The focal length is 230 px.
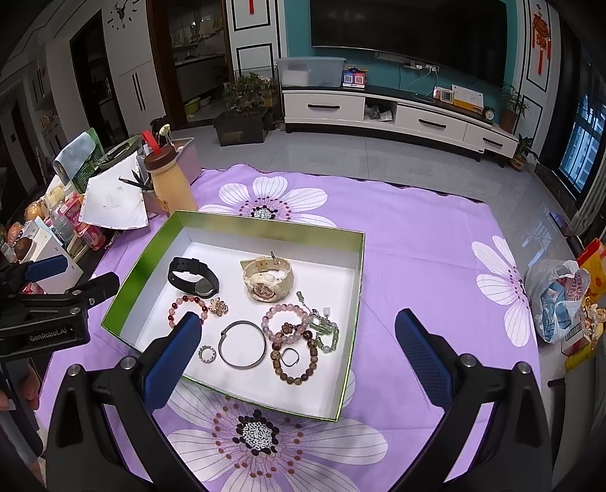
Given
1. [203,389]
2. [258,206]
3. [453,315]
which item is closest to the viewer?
[203,389]

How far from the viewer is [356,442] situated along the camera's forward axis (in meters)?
0.174

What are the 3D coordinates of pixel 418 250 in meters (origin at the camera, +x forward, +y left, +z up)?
(0.341, -0.191, -0.007)

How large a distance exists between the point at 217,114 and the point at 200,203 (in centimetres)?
259.4

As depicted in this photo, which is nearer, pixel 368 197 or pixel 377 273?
pixel 377 273

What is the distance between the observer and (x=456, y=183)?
4.113 feet

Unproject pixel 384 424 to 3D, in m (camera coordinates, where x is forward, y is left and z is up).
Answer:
(0.184, -0.091, -0.193)

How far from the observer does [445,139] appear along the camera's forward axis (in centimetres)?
143.5

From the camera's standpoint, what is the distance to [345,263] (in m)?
0.315

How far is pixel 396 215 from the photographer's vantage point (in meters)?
0.397

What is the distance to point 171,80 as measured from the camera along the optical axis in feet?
5.920

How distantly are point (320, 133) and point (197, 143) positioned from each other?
1.091 meters

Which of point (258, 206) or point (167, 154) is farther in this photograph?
point (258, 206)

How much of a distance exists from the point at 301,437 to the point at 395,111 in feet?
6.053

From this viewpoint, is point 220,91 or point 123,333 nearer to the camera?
point 123,333

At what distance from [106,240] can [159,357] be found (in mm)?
505

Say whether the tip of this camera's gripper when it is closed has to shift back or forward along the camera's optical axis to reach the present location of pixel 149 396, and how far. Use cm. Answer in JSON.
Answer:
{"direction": "back", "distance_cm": 7.4}

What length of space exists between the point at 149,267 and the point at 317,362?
0.839 feet

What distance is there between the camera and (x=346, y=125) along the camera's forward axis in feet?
5.163

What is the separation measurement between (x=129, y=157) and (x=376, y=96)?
5.224 feet

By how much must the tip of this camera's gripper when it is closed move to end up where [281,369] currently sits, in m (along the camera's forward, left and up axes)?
(0.103, 0.021, -0.101)

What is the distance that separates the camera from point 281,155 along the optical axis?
148.9 centimetres

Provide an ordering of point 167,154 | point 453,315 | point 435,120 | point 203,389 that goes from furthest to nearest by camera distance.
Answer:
point 435,120
point 167,154
point 453,315
point 203,389

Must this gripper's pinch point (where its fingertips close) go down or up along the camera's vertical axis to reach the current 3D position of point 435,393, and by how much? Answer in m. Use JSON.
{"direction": "down", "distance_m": 0.018}

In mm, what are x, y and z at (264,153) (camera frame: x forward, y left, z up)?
(1526, 248, 649)

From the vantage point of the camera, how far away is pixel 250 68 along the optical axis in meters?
1.556

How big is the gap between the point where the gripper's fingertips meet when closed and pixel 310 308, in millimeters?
163
